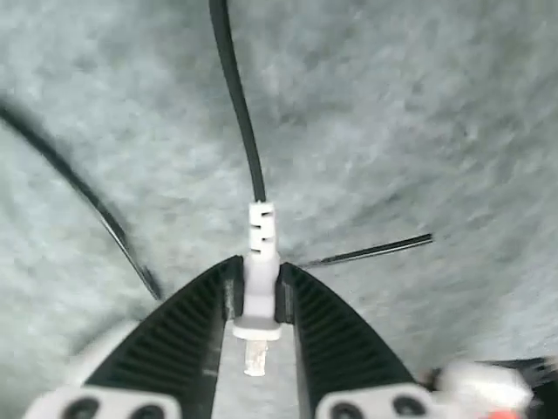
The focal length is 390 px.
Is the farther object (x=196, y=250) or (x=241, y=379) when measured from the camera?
(x=241, y=379)

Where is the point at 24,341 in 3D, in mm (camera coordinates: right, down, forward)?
(-124, 62, 186)

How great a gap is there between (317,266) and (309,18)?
10.5 cm

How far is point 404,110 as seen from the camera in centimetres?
14.1

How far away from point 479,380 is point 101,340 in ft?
0.69

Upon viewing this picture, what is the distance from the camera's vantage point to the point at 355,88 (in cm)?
13.4

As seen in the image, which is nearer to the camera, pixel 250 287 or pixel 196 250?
pixel 250 287

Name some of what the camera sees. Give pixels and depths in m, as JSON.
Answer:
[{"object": "white plug", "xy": [261, 293], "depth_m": 0.123}]

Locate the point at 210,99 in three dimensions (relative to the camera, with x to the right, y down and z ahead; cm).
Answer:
(-2.5, -3.6, 13.0)

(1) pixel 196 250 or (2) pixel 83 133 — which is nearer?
(2) pixel 83 133

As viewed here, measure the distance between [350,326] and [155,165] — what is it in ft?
0.29

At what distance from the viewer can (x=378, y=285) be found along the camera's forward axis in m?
0.19

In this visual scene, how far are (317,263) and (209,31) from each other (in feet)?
0.35

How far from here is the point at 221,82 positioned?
0.417ft

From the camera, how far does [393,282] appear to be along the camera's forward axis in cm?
19.4

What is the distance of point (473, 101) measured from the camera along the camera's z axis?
14.3 cm

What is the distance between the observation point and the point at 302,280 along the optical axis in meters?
0.12

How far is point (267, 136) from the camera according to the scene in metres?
0.14
